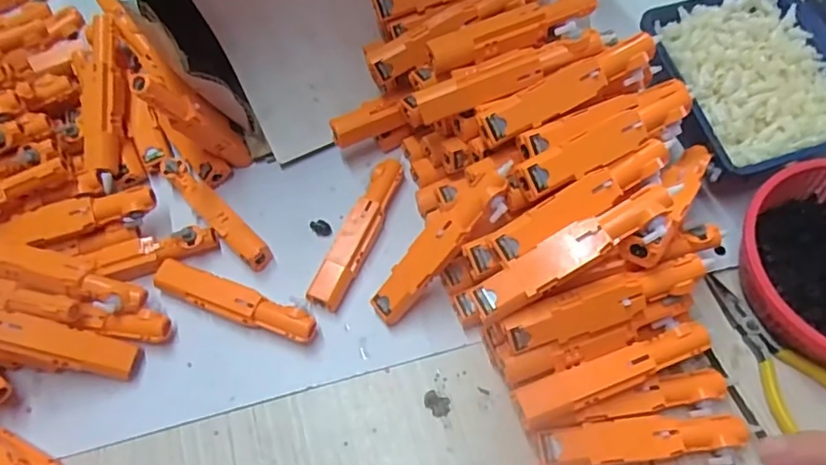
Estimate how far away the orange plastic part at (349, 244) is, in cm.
40.6
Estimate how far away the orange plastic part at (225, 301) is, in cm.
38.5
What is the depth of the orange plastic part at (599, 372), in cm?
34.0
